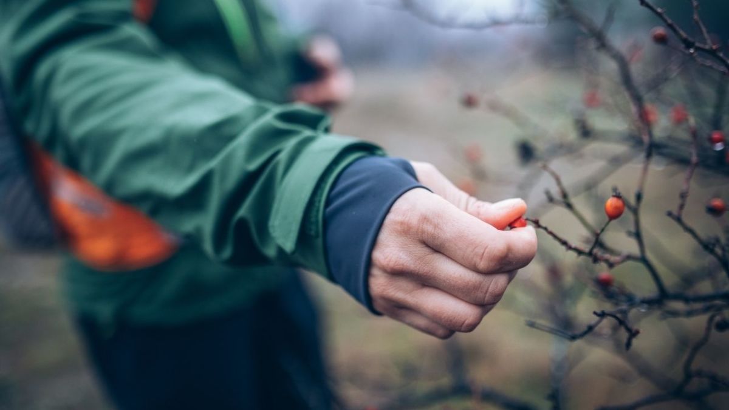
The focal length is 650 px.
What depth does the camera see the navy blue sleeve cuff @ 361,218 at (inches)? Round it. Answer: 16
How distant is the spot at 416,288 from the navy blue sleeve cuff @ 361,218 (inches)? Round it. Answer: 2
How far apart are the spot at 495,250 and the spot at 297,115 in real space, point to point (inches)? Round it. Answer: 8
